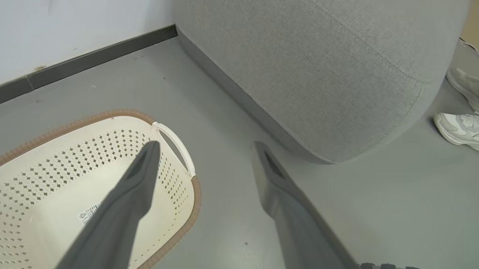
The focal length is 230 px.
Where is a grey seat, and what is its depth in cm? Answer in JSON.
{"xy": [320, 32], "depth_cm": 36.4}
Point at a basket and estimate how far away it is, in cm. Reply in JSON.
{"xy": [27, 200], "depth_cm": 37.6}
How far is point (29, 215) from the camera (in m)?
0.38
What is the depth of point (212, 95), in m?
0.66
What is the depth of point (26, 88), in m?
0.53
